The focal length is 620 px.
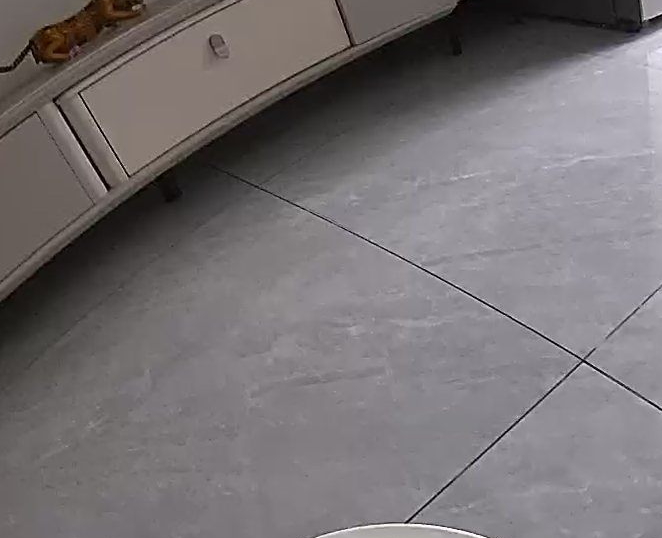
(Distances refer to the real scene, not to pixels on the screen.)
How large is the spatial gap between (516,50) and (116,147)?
953 mm

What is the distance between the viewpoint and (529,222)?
0.885m

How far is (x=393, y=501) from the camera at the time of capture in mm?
599

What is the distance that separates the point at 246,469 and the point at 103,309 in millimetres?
551

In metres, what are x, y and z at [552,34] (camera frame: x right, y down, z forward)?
(0.543, -0.651, 1.477)

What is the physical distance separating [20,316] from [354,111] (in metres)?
0.860

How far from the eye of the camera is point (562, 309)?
0.731m

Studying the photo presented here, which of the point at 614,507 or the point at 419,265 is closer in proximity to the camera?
the point at 614,507

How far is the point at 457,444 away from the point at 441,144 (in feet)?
2.223

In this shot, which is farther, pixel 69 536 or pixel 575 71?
pixel 575 71

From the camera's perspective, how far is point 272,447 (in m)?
0.708

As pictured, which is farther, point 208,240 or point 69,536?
point 208,240

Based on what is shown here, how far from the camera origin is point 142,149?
1.182m

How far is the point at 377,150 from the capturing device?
47.45 inches

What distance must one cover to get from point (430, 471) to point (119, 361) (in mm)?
574

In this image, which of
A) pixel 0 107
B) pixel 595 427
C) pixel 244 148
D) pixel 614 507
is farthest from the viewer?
pixel 244 148

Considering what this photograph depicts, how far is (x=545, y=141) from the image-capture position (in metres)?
1.059

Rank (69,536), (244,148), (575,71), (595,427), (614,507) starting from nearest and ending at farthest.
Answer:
(614,507) < (595,427) < (69,536) < (575,71) < (244,148)

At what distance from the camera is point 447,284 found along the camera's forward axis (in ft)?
2.732

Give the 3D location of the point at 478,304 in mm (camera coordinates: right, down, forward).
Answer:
(189, 43, 784)

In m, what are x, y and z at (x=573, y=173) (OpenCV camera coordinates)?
(0.386, -0.174, 0.957)

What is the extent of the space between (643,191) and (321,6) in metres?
0.775

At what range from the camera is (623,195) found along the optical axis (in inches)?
34.53
